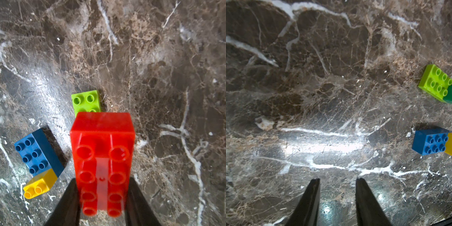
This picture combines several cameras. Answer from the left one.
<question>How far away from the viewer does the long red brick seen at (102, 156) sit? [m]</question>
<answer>About 0.068m from the camera.</answer>
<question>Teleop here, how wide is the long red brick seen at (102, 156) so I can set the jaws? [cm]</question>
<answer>Just about 3.1cm.</answer>
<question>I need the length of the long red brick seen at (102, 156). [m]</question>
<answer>0.064m or so.</answer>
